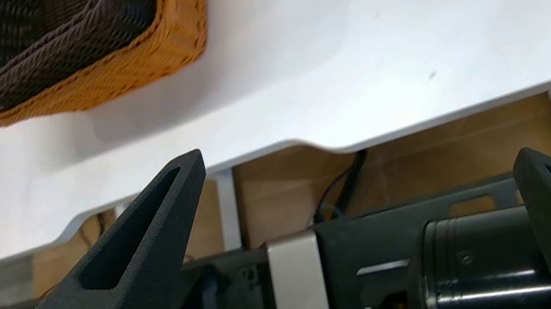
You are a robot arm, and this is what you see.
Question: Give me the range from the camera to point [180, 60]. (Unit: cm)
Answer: Around 46.5 centimeters.

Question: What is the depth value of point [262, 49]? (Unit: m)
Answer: About 0.440 meters from the camera.

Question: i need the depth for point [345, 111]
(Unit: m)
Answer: 0.369 meters or so.

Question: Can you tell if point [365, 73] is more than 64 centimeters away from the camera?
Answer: No

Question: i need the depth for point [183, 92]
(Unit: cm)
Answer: Estimated at 49.1 centimeters.

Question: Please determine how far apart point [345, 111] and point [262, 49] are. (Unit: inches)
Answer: Looks like 5.0 inches.

